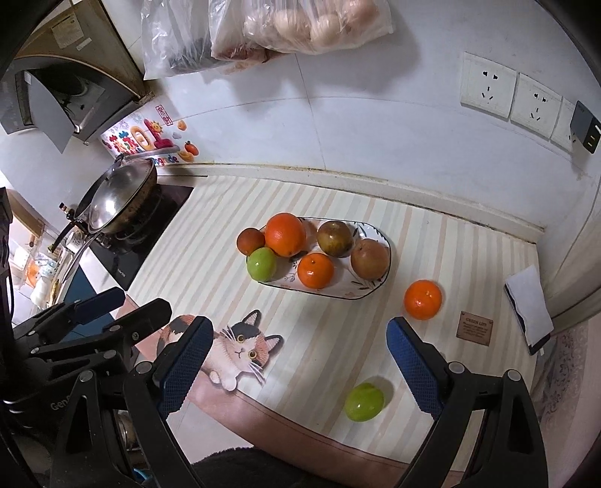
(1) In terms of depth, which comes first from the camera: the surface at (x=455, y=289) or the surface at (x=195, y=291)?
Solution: the surface at (x=455, y=289)
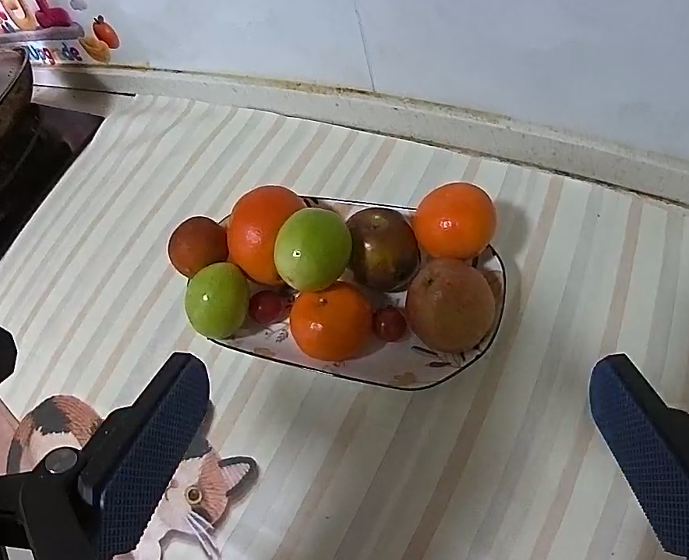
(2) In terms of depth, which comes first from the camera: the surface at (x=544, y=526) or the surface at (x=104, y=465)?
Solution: the surface at (x=104, y=465)
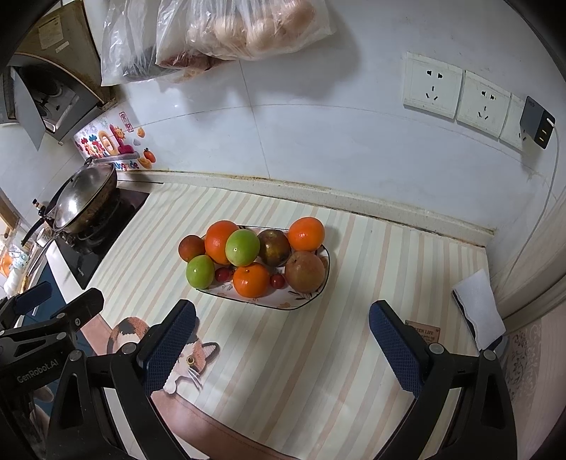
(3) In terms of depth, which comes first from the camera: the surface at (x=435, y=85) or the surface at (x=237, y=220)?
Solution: the surface at (x=435, y=85)
